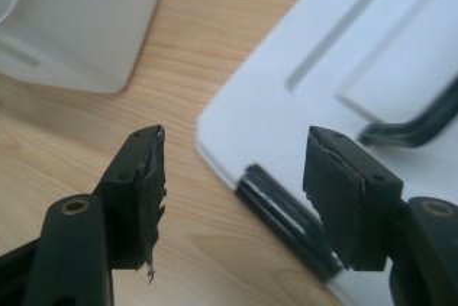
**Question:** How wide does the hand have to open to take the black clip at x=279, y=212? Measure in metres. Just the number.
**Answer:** 0.02

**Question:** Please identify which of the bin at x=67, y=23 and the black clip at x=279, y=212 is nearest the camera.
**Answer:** black clip

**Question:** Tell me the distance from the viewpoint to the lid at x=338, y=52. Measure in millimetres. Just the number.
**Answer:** 185

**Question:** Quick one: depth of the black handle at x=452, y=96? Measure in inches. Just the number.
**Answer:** 5

